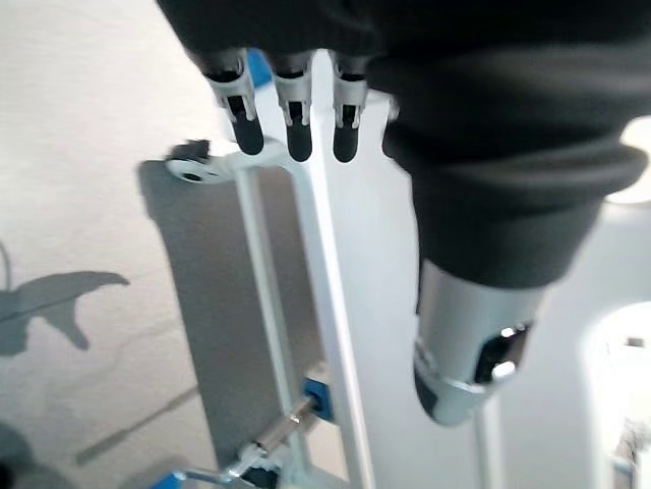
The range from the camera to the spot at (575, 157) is 2.3 inches.
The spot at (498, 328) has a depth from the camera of 3.4 inches.
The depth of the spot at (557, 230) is 2.6 inches.
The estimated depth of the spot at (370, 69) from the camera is 2.4 inches.
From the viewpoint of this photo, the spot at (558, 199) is 2.4 inches away.
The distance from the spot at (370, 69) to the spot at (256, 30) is 0.9 inches.
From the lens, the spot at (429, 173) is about 2.7 inches away.
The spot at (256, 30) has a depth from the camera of 2.3 inches.
